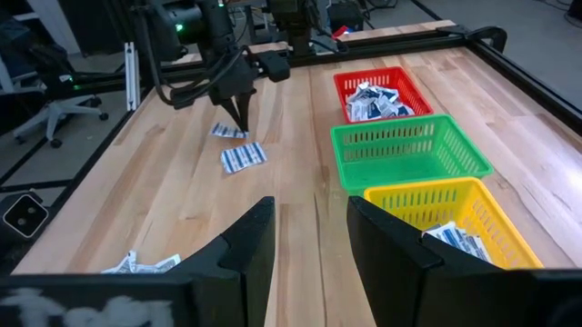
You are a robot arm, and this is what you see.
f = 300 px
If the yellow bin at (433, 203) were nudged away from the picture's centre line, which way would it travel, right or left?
Right
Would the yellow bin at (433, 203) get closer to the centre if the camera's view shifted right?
Yes
